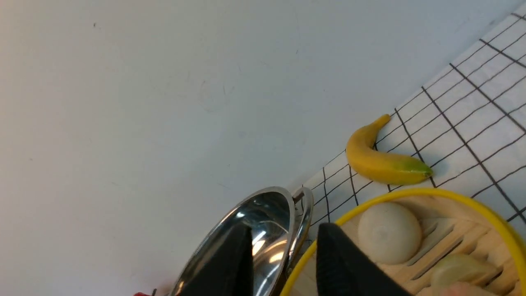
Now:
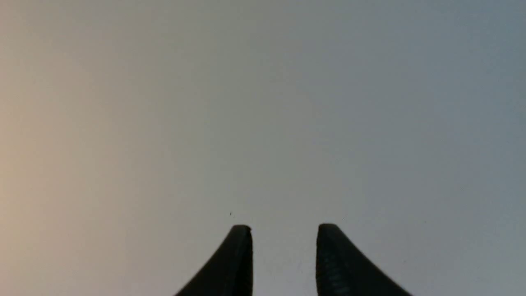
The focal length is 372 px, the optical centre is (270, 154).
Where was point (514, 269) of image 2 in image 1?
[405, 34]
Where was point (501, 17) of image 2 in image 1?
out of view
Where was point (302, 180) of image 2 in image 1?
out of view
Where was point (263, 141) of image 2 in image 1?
out of view
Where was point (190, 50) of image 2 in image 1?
out of view
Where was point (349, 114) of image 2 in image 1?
out of view
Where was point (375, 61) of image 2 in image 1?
out of view
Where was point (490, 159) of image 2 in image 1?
out of view
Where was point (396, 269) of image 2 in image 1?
[289, 60]
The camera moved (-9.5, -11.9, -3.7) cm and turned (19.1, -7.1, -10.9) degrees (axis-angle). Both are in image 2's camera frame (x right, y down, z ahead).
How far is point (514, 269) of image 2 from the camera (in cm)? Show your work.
In image 1: (405, 34)
Lens distortion: small
With the camera's turn undone = (405, 34) rotated by (-19.1, 7.1, 10.9) degrees = (463, 191)
Disparity in y = 191 - 269 = -78 px
Pixels from centre = 191 - 154 = 37 px
Depth = (focal length * move down - pixels from centre * move ahead) / disparity = (372 * (-11.9) - 37 * (-3.7)) / (-78) = (-4426.8 - (-136.9)) / (-78) = -4289.9 / (-78) = 55.0 cm
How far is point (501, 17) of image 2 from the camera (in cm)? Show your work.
In image 1: out of view, so can't triangulate
Depth ≈ 52.0 cm
